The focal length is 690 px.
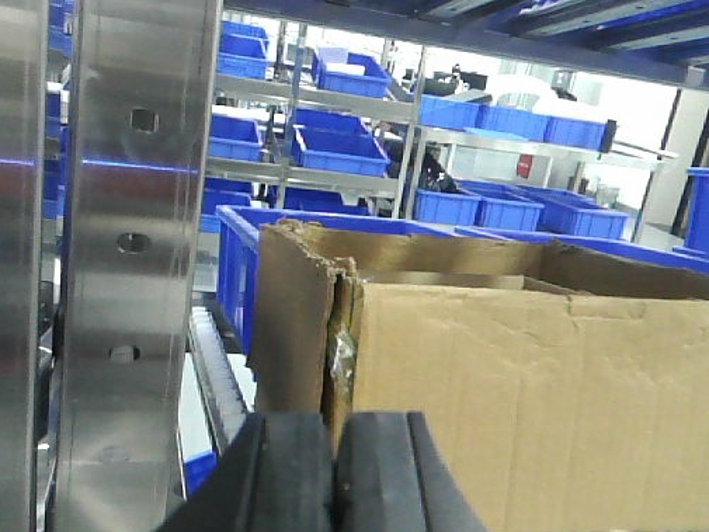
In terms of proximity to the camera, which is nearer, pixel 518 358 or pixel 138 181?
pixel 138 181

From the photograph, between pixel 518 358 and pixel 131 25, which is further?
pixel 518 358

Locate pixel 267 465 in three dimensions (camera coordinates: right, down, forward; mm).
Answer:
(-12, 27, 95)

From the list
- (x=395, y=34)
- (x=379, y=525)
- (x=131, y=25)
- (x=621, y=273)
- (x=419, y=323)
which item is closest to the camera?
(x=379, y=525)

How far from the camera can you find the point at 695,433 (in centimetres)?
46.0

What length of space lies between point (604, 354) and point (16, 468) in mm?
325

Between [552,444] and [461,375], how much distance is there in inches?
3.05

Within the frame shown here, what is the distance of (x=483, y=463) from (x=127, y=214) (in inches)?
10.30

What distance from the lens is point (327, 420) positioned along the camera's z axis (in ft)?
1.343

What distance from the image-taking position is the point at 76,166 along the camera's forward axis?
24.9cm

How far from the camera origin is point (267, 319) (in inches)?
21.37

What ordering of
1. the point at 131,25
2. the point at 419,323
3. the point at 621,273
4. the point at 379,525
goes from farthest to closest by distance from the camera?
the point at 621,273
the point at 419,323
the point at 131,25
the point at 379,525

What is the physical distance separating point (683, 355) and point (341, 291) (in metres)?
0.221

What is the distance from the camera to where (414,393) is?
0.396 metres

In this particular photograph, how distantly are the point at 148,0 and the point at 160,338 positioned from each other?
0.450 ft

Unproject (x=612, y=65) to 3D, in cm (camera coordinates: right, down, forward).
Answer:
(37.9, -29.6, 104.3)

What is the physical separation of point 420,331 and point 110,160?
0.658 feet

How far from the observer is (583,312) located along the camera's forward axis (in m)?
0.419

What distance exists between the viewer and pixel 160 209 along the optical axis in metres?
0.272

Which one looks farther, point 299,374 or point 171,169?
point 299,374

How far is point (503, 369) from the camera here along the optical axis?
41.3 cm

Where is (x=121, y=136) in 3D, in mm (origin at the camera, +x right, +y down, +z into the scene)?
(-85, -47, 250)

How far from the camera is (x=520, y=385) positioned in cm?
41.6
